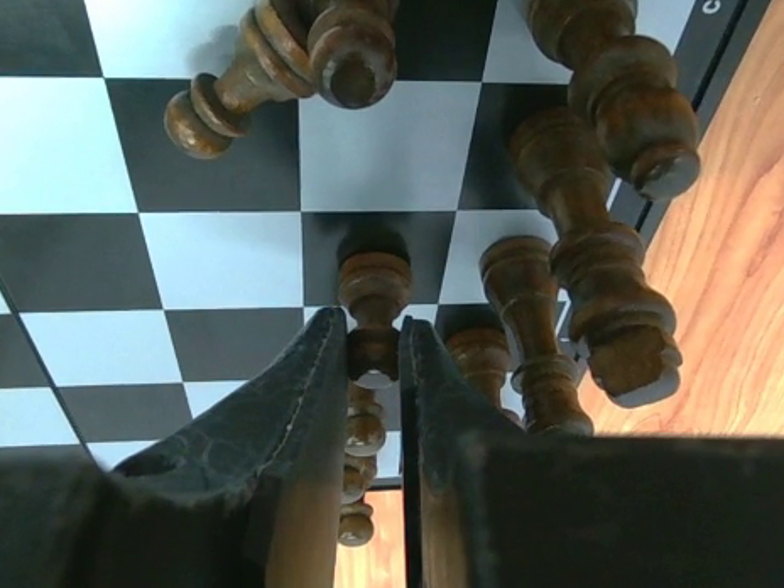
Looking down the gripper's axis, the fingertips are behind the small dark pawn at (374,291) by 0.8cm.
